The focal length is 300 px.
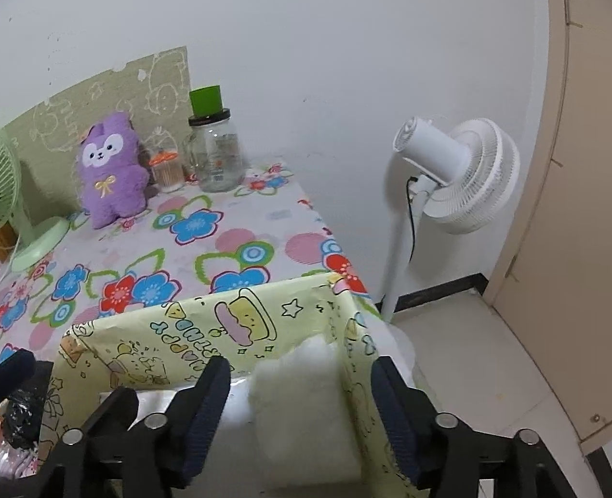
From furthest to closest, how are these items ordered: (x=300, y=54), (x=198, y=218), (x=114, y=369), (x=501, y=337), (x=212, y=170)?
1. (x=501, y=337)
2. (x=300, y=54)
3. (x=212, y=170)
4. (x=198, y=218)
5. (x=114, y=369)

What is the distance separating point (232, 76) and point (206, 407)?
24.00 inches

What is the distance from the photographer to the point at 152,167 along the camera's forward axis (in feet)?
1.631

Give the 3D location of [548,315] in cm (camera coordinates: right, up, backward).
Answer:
(94.2, -21.8, -84.3)

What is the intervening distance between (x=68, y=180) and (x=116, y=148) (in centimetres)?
20.3

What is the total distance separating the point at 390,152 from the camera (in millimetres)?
722

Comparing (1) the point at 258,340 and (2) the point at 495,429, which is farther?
(2) the point at 495,429

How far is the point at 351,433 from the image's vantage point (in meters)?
0.159

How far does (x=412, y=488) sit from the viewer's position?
87 mm

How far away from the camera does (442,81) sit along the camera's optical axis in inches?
24.56

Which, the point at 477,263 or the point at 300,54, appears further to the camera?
the point at 477,263

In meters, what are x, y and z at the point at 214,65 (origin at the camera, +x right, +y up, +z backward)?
(-0.178, 0.375, -0.495)

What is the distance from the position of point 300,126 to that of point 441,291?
956 millimetres

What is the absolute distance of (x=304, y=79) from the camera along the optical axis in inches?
22.19

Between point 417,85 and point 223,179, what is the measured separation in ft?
1.717

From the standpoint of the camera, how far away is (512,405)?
80.4cm

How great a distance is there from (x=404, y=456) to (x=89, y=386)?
200 mm

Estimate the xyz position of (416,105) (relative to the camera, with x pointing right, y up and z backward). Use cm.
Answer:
(27.5, 37.0, -65.5)

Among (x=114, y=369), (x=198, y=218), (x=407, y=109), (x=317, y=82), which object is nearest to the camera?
(x=114, y=369)

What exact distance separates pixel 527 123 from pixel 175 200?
3.552 ft

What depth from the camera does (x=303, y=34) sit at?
0.500 metres

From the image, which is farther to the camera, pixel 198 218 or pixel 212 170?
pixel 212 170

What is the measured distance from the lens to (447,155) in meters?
0.550
